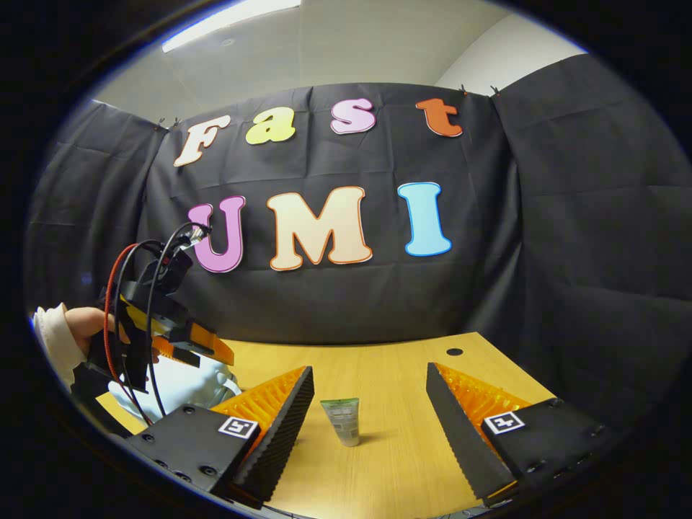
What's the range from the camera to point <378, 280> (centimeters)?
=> Roughly 80.9 cm
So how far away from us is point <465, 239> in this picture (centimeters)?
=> Roughly 79.3 cm
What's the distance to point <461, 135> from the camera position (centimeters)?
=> Roughly 82.6 cm
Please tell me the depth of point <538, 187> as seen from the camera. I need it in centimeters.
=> Roughly 67.4 cm
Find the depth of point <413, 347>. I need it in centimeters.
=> Roughly 75.3 cm
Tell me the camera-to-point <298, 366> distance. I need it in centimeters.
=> Roughly 66.7 cm
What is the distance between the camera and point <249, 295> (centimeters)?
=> Roughly 82.7 cm
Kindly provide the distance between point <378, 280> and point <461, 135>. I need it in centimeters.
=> Roughly 85.1 cm
